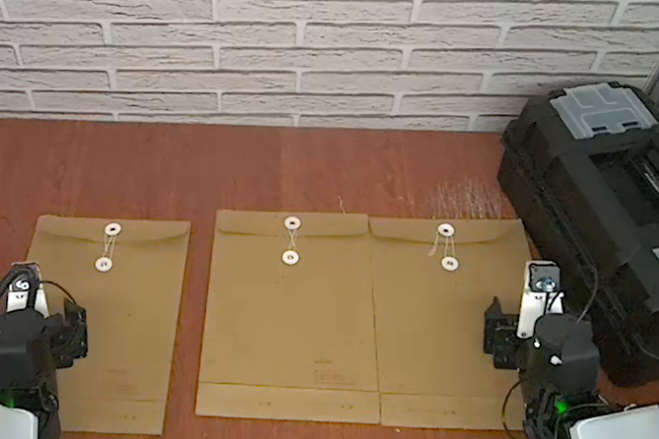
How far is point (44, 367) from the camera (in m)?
0.76
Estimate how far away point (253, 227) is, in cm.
109.9
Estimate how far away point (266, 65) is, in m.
1.16
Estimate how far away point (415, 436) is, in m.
0.90
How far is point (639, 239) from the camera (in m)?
0.89
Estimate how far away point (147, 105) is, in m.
1.23
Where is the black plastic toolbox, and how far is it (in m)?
(605, 194), 0.939 m
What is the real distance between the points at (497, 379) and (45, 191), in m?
0.73
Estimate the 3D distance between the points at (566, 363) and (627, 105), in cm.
48.9
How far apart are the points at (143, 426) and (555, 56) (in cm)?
85.3
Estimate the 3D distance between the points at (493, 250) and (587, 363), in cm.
37.8
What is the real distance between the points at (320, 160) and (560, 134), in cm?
38.1
